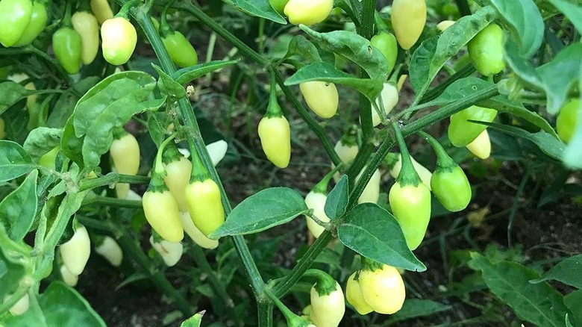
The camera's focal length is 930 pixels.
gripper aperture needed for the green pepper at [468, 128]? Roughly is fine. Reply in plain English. About 0.02 m, judging by the image.
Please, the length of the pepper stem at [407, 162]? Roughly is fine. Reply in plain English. Somewhere around 0.04 m.
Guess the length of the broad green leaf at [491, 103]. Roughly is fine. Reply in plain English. Maybe 0.06 m.
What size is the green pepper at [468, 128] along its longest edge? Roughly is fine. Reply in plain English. Maybe 0.03 m.
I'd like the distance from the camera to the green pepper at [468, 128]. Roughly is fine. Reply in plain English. The depth is 0.55 m.
